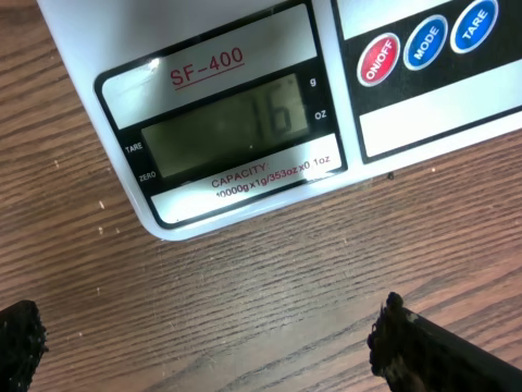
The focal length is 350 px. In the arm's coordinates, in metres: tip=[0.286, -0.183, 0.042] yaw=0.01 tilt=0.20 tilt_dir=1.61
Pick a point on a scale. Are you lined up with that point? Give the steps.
Scale: pixel (263, 101)
Going straight down, the gripper lands at: (214, 248)
Gap right in the image ≈ 0.015 m
Gap up in the image ≈ 0.058 m
Image right, in the arm's axes = (cos(yaw), sin(yaw)) = (cos(0.01), sin(0.01)) = (1.000, 0.010)
Image up, in the arm's axes = (-sin(yaw), cos(yaw)) = (-0.010, 1.000)
Move = gap right * image right + gap up * image up = 0.015 * (1.000, 0.010) + 0.058 * (-0.010, 1.000) = (0.014, 0.058) m
New position = tip + move = (0.286, -0.183) + (0.014, 0.058) = (0.300, -0.125) m
Length of the move = sqrt(0.014^2 + 0.058^2) = 0.060 m
Lined up (within 0.02 m)? 0.060 >= 0.02, so no
